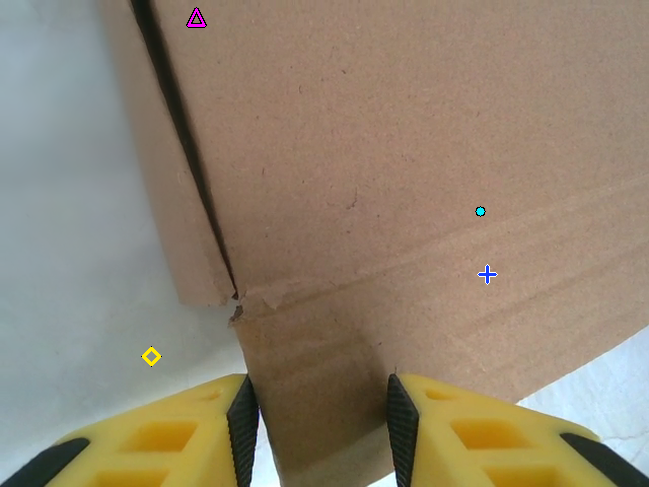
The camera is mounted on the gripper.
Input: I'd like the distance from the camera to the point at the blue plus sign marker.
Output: Roughly 10.7 centimetres.
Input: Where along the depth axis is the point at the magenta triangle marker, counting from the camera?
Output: It's roughly 7.8 centimetres from the lens.
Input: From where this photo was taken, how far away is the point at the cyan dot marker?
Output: Depth: 10.8 centimetres.
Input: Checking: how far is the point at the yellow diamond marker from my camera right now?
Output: It's 12.2 centimetres away.
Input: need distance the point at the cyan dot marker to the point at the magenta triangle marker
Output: Straight line: 8.3 centimetres.
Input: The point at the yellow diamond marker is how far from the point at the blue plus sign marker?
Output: That's roughly 10.1 centimetres.
